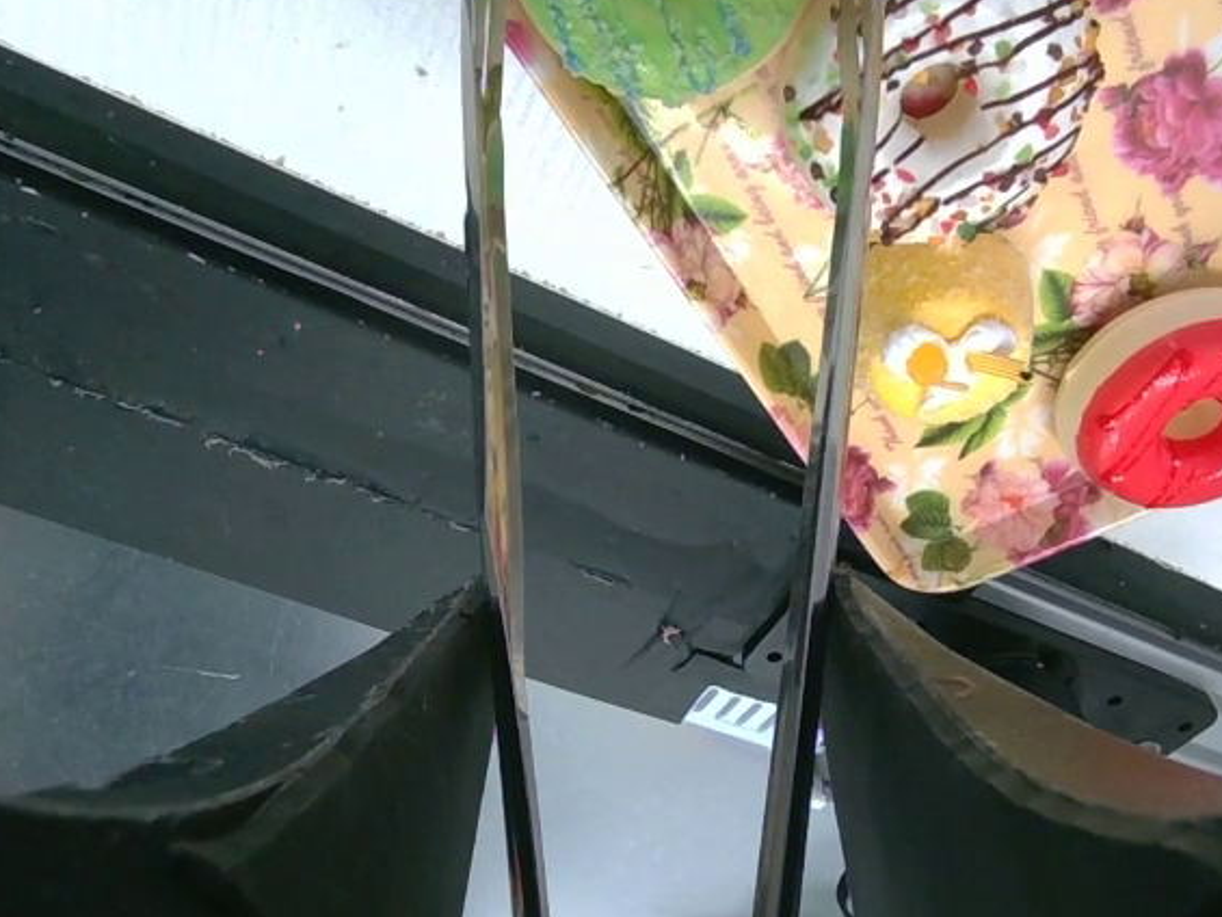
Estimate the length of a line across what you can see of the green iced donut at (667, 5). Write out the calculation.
Real size ≈ 5.3 cm
Edges: (539, 31), (790, 31)
Apparent size = 790 - 539 = 251 px
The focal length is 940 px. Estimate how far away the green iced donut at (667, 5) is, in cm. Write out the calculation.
Distance from the camera = focal length × real size / apparent size = 940 × 5.3 / 251 = 19.8 cm
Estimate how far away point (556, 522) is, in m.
0.332
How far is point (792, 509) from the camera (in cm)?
32.9
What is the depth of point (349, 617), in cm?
36.2
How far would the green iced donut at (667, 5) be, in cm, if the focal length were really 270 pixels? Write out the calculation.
Distance from the camera = focal length × real size / apparent size = 270 × 5.3 / 251 = 5.7 cm
